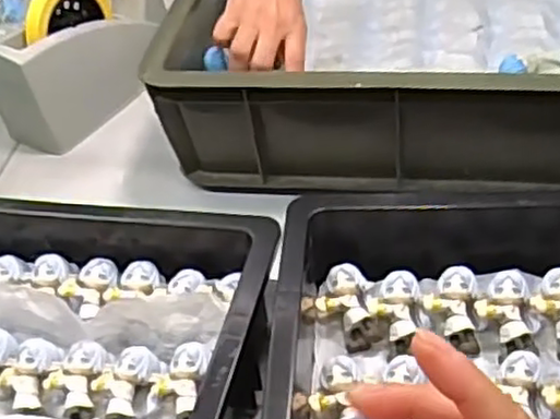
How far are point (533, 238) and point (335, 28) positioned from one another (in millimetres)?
332

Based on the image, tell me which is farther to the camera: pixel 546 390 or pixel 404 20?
pixel 404 20

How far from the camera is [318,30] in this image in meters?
0.77

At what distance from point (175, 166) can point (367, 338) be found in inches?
11.05

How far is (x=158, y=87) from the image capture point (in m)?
0.60

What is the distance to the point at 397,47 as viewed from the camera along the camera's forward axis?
0.72 metres

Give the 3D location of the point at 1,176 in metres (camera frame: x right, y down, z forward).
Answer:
(-0.255, -0.028, 0.711)

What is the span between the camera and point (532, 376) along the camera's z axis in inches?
17.07

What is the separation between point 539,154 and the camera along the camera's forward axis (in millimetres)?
598

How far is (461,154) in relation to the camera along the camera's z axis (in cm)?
61.1

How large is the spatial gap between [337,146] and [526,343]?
0.24 m

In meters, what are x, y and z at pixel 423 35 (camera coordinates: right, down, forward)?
(0.143, -0.170, 0.738)

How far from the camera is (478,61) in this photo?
0.71 meters

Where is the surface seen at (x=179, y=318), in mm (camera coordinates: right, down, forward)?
(-65, 72, 486)

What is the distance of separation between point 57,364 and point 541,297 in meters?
0.32

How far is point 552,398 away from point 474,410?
0.23 metres

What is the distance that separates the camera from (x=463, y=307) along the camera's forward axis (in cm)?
48.1

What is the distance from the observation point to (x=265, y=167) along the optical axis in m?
0.67

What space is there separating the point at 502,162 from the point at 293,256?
0.23 meters
